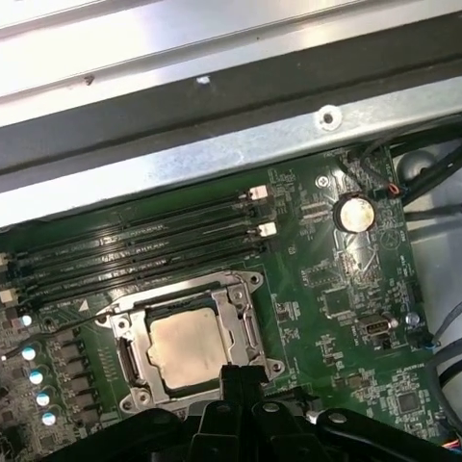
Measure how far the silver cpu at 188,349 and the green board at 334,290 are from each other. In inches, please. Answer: I get 3.7 in.
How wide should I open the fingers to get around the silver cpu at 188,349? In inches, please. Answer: Maybe 1.8 in.
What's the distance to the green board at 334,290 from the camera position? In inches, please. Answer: 9.1 in, roughly.
